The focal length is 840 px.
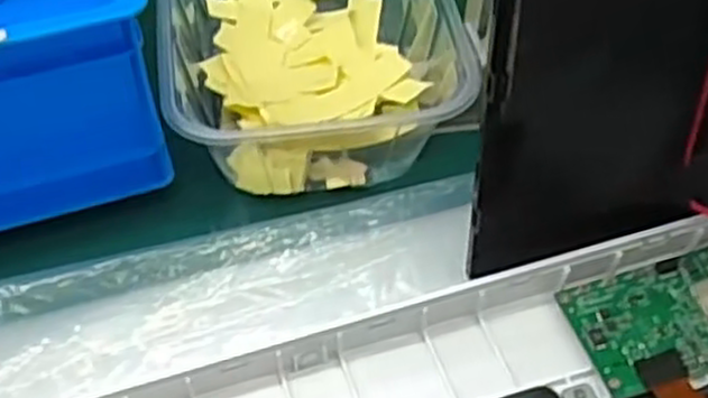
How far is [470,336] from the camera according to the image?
0.918 feet

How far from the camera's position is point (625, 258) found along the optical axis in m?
0.292

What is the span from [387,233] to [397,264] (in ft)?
0.038

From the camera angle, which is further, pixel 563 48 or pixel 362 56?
pixel 362 56

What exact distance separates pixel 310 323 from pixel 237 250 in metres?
0.036

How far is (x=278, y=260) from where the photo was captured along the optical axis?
0.962 ft

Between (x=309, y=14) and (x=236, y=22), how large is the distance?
0.033 metres

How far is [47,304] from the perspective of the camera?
0.277 metres

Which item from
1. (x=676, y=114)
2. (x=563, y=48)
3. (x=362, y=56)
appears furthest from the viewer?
(x=362, y=56)

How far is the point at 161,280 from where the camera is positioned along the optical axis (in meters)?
0.287

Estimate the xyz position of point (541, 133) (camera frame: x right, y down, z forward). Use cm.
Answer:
(5.4, -1.9, 25.2)

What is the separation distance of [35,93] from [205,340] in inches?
4.01

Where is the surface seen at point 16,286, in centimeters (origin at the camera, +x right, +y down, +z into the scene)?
(-11.4, 2.9, 27.5)

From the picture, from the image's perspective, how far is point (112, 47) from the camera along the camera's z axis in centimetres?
27.3

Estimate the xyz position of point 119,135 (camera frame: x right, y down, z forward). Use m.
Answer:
(-0.086, -0.023, 0.301)

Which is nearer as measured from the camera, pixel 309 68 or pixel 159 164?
pixel 159 164

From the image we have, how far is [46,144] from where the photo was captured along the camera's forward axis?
0.969 feet

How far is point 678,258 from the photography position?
11.58 inches

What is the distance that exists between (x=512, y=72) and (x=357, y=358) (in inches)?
4.06

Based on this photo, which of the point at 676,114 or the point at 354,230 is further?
the point at 354,230

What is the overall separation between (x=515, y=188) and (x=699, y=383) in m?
0.082

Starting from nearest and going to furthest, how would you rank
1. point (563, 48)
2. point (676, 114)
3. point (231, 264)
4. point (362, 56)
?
point (563, 48)
point (676, 114)
point (231, 264)
point (362, 56)

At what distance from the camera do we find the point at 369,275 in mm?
295
